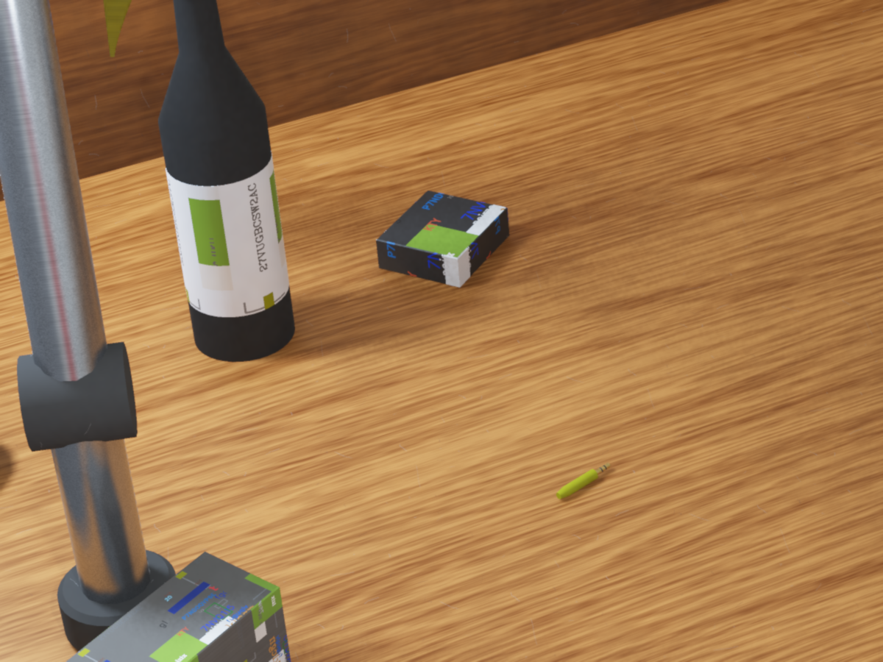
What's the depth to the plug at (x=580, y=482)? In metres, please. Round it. 1.5
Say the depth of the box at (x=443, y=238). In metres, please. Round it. 1.7
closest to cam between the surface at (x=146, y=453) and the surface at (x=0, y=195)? surface at (x=146, y=453)
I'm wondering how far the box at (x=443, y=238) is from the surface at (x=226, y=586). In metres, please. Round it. 0.5
